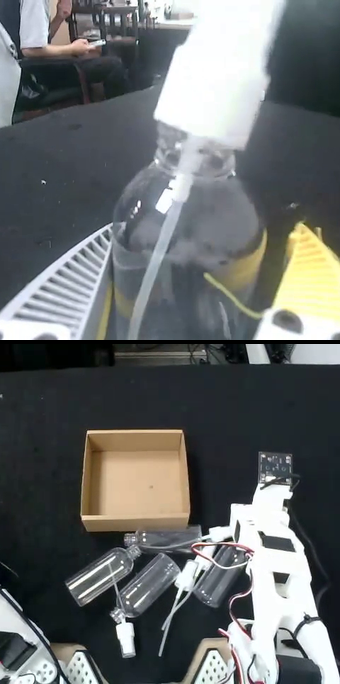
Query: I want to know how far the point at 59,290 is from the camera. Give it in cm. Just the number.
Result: 8.8
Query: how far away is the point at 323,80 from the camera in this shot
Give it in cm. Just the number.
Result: 53.2
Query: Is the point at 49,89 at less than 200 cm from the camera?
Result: yes
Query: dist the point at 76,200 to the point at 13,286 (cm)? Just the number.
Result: 8.2
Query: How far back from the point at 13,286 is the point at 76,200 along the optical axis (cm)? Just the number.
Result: 7.0
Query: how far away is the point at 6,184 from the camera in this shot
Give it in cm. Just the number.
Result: 26.6
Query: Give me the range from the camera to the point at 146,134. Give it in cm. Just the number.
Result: 36.0
